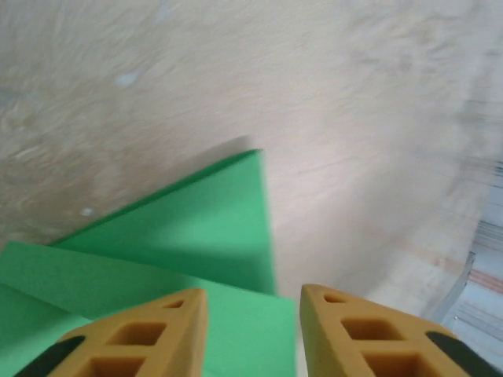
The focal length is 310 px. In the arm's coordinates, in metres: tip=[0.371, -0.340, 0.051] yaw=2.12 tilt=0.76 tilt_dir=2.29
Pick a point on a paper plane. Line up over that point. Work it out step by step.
Paper plane: at (196, 236)
Where the gripper would land: (203, 263)
Gap right in the image: about -0.001 m
Gap up in the image: about 0.011 m
Image right, in the arm's axes = (cos(yaw), sin(yaw)) = (cos(2.12), sin(2.12)) = (-0.522, 0.853)
Image up, in the arm's axes = (-sin(yaw), cos(yaw)) = (-0.853, -0.522)
Move = gap right * image right + gap up * image up = -0.001 * (-0.522, 0.853) + 0.011 * (-0.853, -0.522) = (-0.009, -0.007) m
Goal = tip + move = (0.371, -0.340) + (-0.009, -0.007) = (0.362, -0.347) m
Distance to move = sqrt((-0.009)^2 + (-0.007)^2) = 0.011 m
Lined up before moving (within 0.02 m)? 0.011 < 0.02, so yes
